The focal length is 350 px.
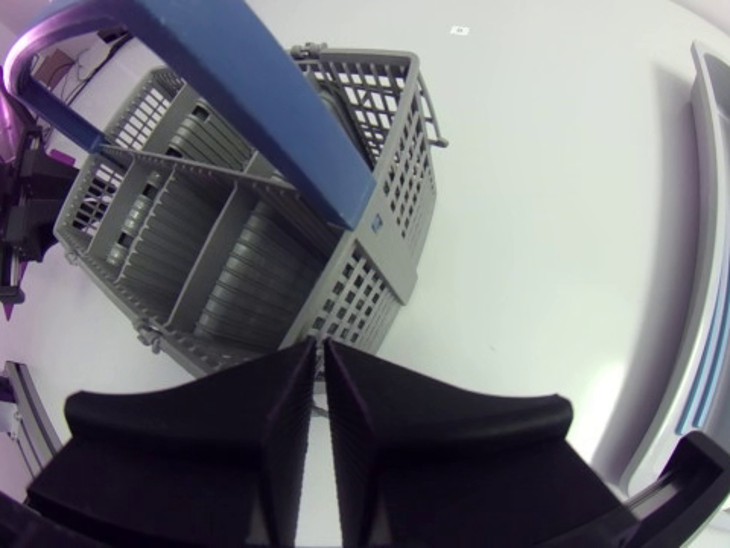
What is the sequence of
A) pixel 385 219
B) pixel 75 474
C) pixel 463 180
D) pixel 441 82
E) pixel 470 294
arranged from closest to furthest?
pixel 75 474, pixel 385 219, pixel 470 294, pixel 463 180, pixel 441 82

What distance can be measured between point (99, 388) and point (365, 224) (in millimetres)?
339

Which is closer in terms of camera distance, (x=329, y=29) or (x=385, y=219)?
(x=385, y=219)

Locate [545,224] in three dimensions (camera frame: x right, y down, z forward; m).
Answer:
(0.119, -0.031, 0.204)

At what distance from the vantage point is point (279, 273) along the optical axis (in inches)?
7.19

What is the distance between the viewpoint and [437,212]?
0.23 metres

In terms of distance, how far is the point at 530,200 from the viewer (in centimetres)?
21.2

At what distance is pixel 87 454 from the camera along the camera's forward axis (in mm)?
32

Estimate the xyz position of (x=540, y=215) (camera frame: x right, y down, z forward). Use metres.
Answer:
(0.118, -0.037, 0.207)

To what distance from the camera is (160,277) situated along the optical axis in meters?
0.19

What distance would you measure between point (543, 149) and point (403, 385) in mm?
228

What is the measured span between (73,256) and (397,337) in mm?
216

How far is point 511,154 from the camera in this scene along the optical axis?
22.5 cm

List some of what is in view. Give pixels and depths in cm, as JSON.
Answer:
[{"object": "basket", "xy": [233, 229], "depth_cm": 15.8}]

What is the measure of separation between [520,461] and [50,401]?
0.51 m

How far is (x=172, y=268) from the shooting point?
194 mm

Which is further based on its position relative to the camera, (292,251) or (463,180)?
(463,180)

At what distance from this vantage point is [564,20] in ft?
0.81
